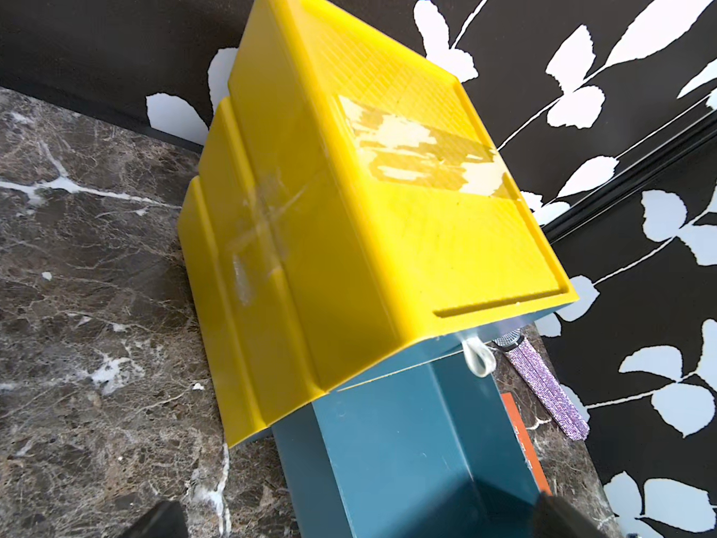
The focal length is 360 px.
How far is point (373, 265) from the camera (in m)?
0.148
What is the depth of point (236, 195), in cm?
23.4
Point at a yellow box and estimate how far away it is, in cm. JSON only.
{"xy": [364, 240], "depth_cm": 15.1}
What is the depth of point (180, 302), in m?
0.322
